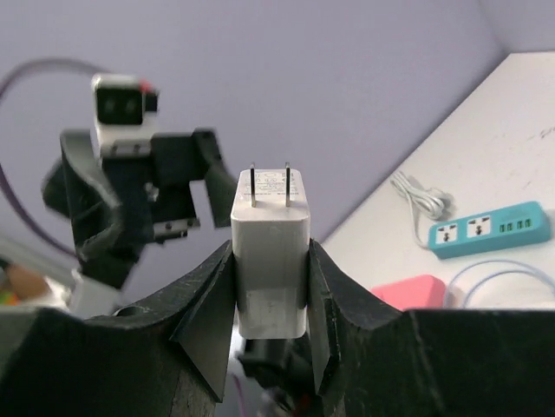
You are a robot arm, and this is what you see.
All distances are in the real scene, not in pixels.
Measured point to point, point (382, 165) and point (511, 241) are 14.9 inches apart.
From the lens, point (266, 277) is about 5.0 inches away.
Out of point (382, 165) and point (511, 241), the one further from the camera is point (382, 165).
The depth of point (290, 23) is 26.0 inches.
The distance from the camera to point (259, 144) is 29.0 inches.
From where the picture was taken, point (525, 127) is about 23.3 inches away.
Point (120, 43) has a depth from the camera of 24.2 inches.
